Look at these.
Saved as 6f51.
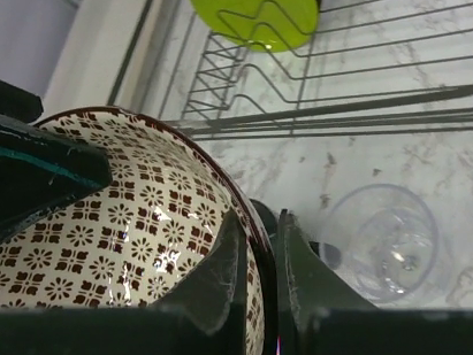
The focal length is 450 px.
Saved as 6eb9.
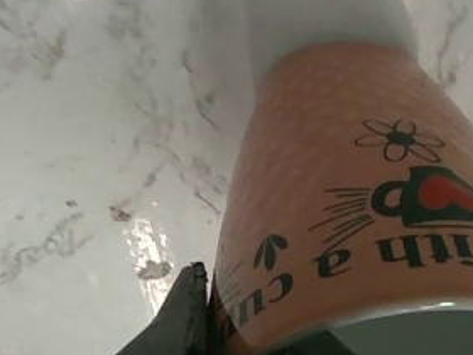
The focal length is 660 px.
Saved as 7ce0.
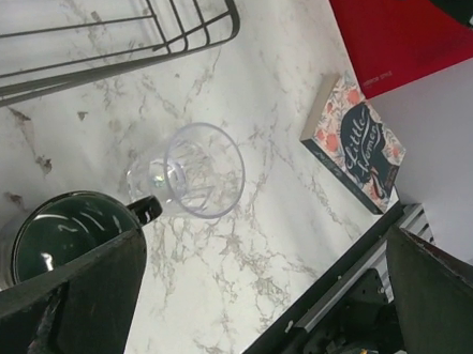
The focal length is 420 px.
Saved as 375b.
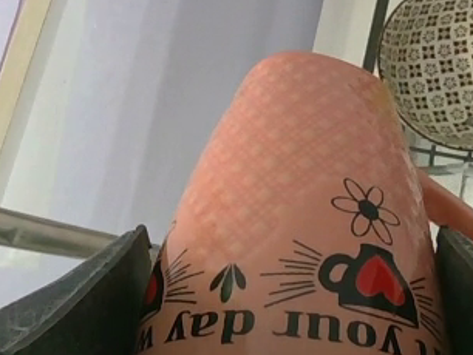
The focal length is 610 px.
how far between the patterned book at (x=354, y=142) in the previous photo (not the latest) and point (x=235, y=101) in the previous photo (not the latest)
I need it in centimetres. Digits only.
20.9
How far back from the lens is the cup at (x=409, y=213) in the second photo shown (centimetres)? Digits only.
10.0
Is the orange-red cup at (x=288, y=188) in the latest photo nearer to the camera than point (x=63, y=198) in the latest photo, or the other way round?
orange-red cup at (x=288, y=188) in the latest photo
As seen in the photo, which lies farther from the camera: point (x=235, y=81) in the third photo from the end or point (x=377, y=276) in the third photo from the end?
point (x=235, y=81) in the third photo from the end
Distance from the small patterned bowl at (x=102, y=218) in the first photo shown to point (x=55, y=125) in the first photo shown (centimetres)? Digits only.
4.5
